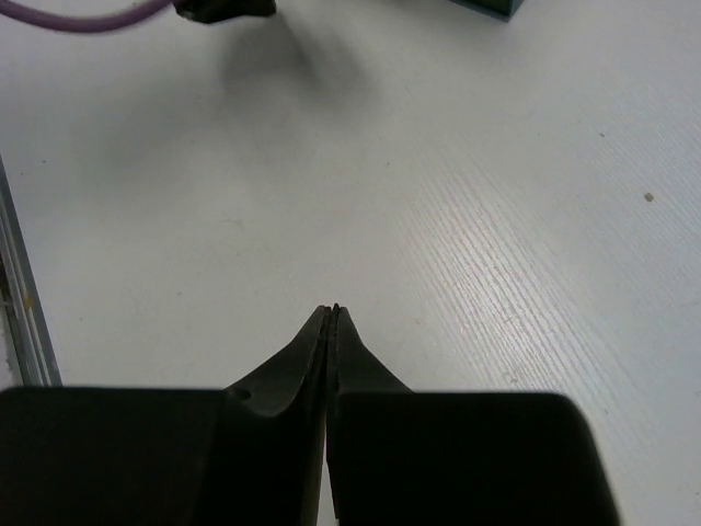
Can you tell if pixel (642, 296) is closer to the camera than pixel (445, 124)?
Yes.
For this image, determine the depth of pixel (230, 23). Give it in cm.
~42.1 cm.
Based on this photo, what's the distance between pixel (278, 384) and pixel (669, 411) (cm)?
~28.6 cm.
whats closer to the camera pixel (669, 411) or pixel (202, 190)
Pixel (669, 411).
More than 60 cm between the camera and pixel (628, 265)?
No.
